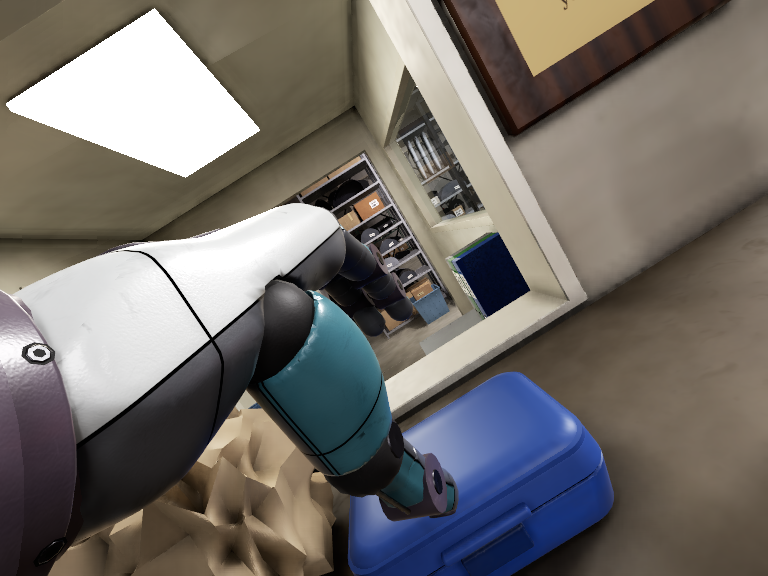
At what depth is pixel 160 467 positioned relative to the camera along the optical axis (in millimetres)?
67

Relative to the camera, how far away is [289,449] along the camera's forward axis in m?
0.374

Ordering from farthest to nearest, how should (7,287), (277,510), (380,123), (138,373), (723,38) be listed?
(380,123) > (7,287) > (723,38) > (277,510) > (138,373)

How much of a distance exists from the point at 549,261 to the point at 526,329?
11.0 centimetres

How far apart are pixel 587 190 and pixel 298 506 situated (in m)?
0.570

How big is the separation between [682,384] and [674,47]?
50.7 centimetres

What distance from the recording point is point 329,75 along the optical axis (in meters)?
2.294

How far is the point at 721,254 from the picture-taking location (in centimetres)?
45.8

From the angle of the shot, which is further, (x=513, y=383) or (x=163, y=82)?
(x=163, y=82)

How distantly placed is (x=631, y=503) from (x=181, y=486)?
14.03 inches

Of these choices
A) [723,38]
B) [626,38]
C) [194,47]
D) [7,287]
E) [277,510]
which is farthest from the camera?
[7,287]

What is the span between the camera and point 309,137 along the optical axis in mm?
3048

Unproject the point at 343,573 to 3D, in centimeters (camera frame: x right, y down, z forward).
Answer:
(-4.0, 28.2, 34.3)

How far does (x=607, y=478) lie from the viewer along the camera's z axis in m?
0.253

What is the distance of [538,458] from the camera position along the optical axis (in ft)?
0.801

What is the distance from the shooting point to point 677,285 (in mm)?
452

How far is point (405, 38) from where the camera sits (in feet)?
1.747

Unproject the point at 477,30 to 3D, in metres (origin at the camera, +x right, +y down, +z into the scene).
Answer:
(0.125, -0.345, 0.466)

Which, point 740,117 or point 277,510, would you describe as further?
point 740,117

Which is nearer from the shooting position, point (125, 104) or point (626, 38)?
point (626, 38)

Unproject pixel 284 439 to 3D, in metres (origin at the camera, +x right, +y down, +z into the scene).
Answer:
(-0.109, 0.166, 0.381)

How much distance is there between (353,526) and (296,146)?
3.205 metres
